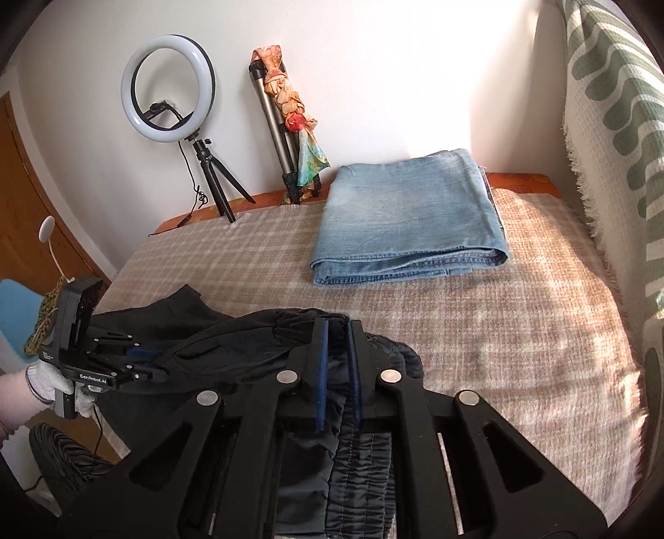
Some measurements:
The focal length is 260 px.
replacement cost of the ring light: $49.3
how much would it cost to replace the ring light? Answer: $49.3
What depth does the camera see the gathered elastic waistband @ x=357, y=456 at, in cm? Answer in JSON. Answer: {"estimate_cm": 15.9}
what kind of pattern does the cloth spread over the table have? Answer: it has a checked, plaid-like pattern in beige and light tones.
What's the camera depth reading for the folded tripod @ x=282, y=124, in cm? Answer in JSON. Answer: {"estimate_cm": 41.3}
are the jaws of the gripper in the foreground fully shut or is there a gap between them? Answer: they're slightly open, with a narrow gap between the two fingertips.
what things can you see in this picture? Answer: there's a ring light on a small stand, a folded tripod with a colorful cloth tied on it, folded jeans, a dark garment, a checked cloth, a wooden door and gripper parts.
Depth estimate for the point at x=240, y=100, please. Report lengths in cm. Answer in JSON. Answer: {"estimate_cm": 44.5}
